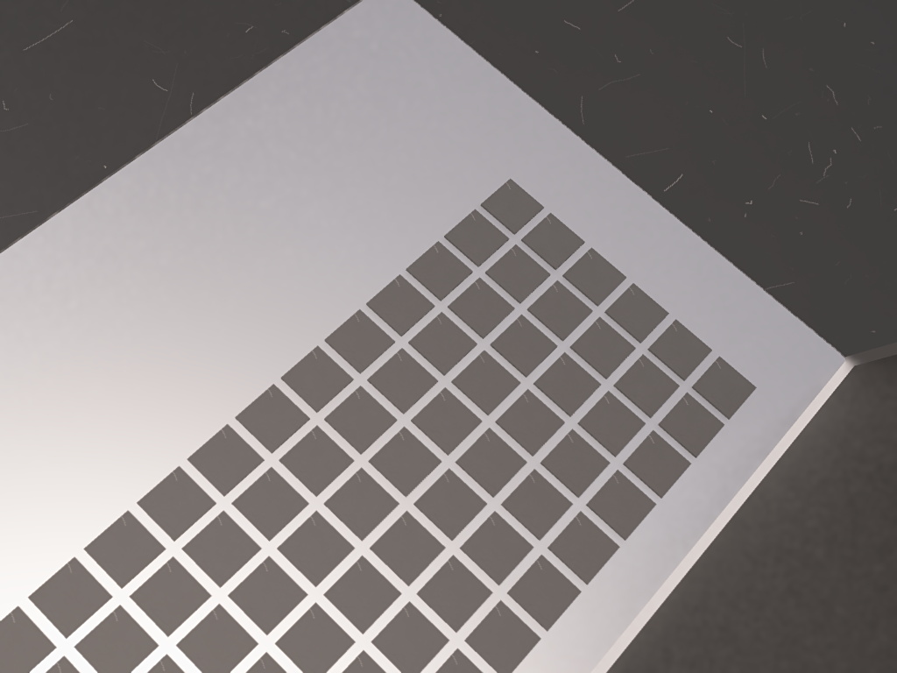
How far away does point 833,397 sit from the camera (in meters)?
0.352

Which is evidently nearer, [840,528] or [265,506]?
[840,528]

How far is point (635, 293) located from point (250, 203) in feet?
0.439

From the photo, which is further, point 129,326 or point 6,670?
point 129,326

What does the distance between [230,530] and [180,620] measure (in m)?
0.028

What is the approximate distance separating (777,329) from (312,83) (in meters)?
0.185

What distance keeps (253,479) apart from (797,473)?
162 mm

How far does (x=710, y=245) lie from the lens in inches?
15.21

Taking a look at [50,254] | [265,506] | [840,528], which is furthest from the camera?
[50,254]

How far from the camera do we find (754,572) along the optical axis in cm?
29.1

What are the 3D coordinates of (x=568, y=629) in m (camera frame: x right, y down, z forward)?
(0.035, 0.086, 0.317)

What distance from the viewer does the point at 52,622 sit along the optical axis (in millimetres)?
294

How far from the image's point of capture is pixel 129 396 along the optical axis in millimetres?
327

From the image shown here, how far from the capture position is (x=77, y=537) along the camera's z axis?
306 mm

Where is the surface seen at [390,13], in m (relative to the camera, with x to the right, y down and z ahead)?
(-0.022, -0.122, 0.408)

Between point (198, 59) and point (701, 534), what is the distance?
24.5 cm

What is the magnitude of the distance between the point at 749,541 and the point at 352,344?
0.439 feet

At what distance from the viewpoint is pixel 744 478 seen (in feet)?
1.138

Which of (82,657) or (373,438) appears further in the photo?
(373,438)

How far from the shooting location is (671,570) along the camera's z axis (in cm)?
33.0

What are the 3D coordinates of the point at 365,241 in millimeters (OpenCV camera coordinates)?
(-28, -32, 363)

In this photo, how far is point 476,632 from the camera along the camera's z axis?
311 millimetres

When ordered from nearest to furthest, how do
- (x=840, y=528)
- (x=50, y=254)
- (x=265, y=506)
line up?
(x=840, y=528)
(x=265, y=506)
(x=50, y=254)
